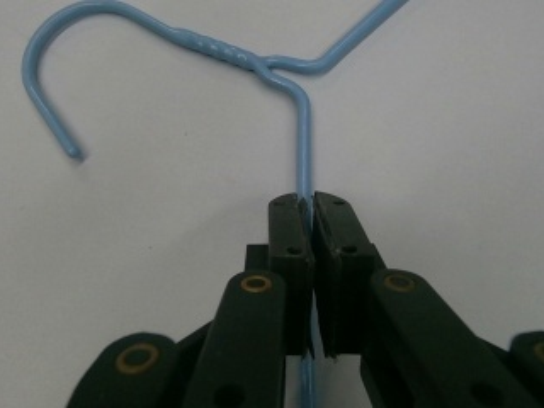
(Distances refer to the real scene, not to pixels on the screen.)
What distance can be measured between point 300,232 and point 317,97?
0.06 metres

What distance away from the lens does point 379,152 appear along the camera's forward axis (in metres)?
0.12

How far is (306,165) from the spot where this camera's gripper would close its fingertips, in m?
0.02

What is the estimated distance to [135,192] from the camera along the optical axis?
0.12 meters

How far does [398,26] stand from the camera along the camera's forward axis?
0.13 meters

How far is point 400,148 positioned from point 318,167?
0.03 metres

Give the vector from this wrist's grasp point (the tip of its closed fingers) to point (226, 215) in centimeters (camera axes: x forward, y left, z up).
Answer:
(0.2, 2.3, 0.4)

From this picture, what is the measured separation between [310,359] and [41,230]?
3.64 inches

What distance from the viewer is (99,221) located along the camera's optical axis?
0.12m

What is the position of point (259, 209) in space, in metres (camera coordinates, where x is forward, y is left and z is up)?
(0.116, 0.004, -0.002)

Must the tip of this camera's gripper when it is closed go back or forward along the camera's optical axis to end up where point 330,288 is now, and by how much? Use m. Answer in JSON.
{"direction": "back", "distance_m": 0.043}

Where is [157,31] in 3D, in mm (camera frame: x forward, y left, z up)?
(133, 42, 63)

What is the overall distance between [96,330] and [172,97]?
0.258 feet

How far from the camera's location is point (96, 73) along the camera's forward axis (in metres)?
0.13

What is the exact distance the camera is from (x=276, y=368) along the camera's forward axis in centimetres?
4.7

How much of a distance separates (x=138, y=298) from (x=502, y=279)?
4.22 inches

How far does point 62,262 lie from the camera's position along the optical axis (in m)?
0.11

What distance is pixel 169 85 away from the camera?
128 mm

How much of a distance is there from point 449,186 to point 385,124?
1.10 inches

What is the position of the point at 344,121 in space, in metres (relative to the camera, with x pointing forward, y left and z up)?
(0.122, -0.024, 0.027)

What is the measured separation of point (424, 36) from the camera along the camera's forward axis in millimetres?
128

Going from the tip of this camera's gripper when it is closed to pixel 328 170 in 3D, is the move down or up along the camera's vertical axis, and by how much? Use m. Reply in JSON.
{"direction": "up", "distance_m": 0.018}
